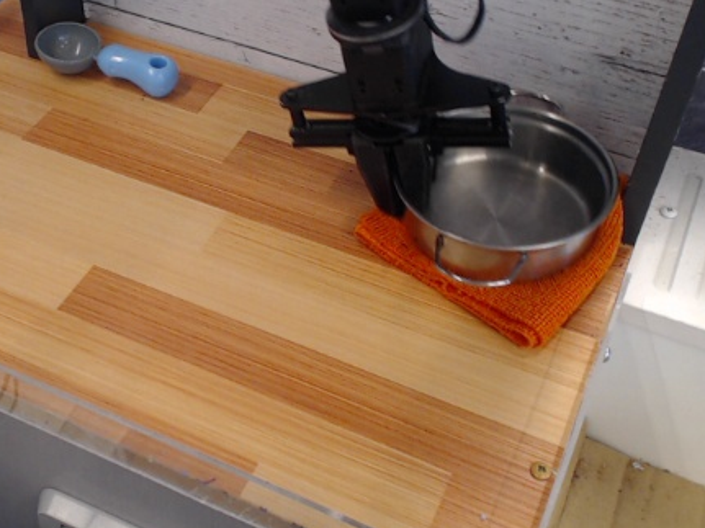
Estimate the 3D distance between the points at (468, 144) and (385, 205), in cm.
5.4
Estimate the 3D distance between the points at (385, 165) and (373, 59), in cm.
6.4
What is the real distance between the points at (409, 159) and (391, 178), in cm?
2.8
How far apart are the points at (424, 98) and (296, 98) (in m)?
0.06
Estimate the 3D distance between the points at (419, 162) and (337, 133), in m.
0.04
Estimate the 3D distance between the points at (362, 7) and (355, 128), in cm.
7.0
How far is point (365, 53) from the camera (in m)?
0.41
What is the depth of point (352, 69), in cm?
42.3
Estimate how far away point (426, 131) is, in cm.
44.1
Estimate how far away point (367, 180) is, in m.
0.47
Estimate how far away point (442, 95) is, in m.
0.43
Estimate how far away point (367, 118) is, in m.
0.45
